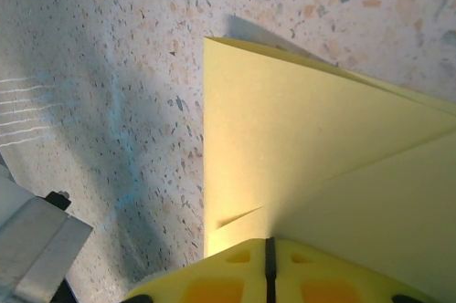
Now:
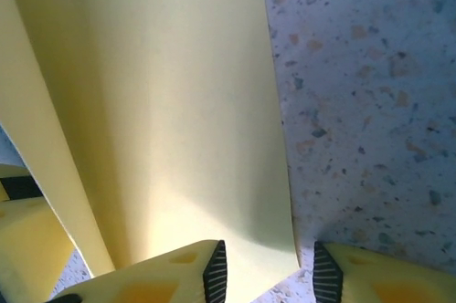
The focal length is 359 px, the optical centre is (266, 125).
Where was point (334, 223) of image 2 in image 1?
moved
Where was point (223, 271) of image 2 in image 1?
on the gripper
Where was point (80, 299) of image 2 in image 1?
on the gripper
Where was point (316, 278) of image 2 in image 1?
on the gripper
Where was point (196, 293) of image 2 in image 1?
on the gripper
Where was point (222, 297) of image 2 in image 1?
on the gripper
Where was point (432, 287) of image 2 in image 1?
on the gripper
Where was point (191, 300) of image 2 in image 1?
on the gripper
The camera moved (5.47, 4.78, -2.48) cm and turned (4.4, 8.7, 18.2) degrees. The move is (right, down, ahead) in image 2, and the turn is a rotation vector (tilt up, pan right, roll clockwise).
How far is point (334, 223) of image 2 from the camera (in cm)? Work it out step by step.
In image 1: it moved, so can't triangulate
Depth by eye: about 8.5 cm
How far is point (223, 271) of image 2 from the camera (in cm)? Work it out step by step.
In image 1: it moves with the camera, so can't triangulate
Depth by eye: about 9.0 cm
